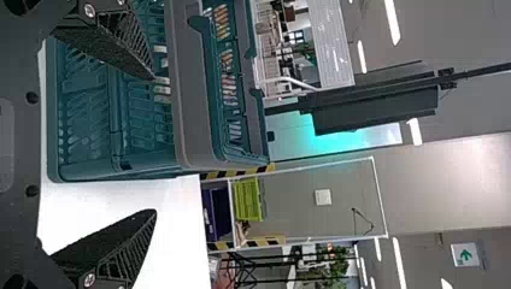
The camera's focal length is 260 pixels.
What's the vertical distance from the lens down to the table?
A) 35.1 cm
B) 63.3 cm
A)
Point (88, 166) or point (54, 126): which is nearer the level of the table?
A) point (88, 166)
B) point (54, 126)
B)
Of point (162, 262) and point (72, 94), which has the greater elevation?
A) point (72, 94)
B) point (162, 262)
A)
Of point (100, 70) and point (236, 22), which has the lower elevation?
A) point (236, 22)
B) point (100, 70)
B)
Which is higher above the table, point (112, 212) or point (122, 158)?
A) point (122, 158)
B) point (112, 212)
A)
